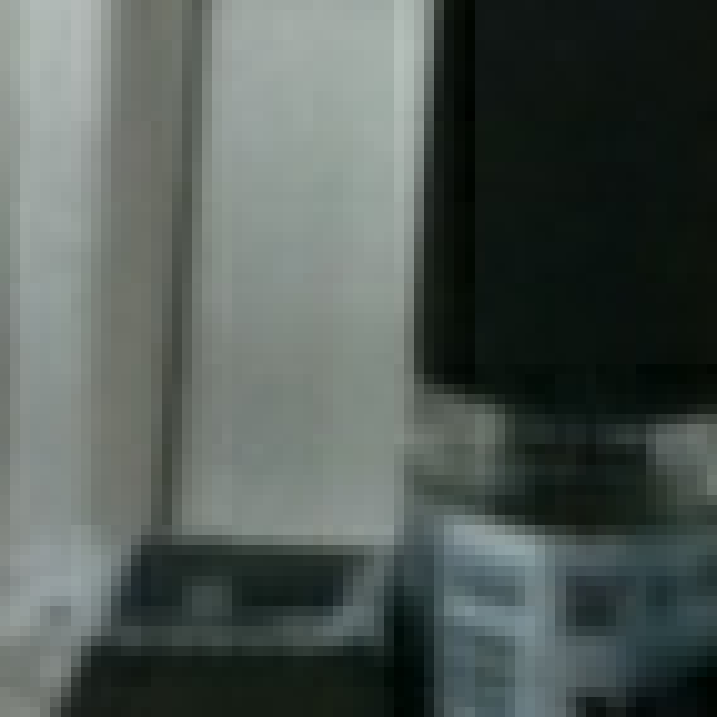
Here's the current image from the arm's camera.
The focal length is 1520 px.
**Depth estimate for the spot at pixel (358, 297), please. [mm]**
114 mm.

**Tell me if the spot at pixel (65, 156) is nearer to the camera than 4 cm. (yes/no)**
No.

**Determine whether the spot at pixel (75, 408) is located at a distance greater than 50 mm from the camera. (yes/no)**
Yes.

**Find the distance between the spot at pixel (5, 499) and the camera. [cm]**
12.3 cm.

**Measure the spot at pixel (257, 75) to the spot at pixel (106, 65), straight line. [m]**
0.016 m.

